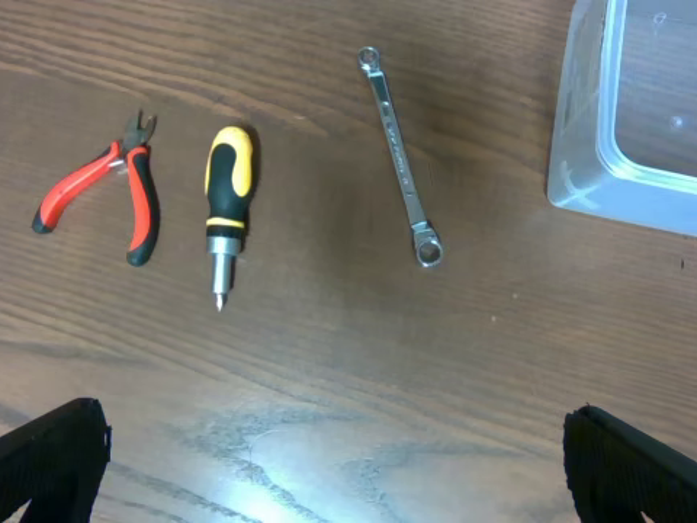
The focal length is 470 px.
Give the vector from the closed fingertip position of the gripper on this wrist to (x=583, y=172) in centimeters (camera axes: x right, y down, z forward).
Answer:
(12.9, -8.2, 16.1)

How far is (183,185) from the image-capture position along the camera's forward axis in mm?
328

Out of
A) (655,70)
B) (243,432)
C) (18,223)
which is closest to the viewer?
(243,432)

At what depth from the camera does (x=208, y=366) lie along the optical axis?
30.7cm

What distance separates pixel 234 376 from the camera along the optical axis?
0.307 metres

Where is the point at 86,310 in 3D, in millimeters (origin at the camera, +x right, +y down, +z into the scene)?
(-177, 33, 313)

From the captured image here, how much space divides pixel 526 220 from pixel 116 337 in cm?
28.8

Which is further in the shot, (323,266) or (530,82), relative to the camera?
(530,82)

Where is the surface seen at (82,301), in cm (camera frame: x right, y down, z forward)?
(-18.1, 2.7, 31.4)

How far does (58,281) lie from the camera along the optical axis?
31.6cm

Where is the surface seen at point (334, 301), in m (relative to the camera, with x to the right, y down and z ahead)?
(-0.009, 0.027, 0.316)

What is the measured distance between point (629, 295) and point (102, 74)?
1.326 feet

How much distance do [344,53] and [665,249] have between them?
0.263 meters

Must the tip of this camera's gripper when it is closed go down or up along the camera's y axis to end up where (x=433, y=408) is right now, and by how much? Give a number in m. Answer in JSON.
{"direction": "down", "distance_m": 0.061}

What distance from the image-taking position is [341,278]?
318mm

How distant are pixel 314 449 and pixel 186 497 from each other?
8.6 centimetres

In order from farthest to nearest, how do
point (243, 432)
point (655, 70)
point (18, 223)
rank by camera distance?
point (655, 70)
point (18, 223)
point (243, 432)

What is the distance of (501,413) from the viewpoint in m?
0.305

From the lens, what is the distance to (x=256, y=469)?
297 millimetres

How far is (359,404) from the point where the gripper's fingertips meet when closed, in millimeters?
218

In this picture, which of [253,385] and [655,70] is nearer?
[253,385]

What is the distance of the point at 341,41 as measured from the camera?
348 mm

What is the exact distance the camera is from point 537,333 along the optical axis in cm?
31.3

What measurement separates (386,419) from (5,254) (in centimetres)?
28.3

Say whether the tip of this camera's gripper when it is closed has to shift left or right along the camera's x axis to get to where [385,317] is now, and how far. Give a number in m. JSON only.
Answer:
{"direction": "right", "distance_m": 0.028}
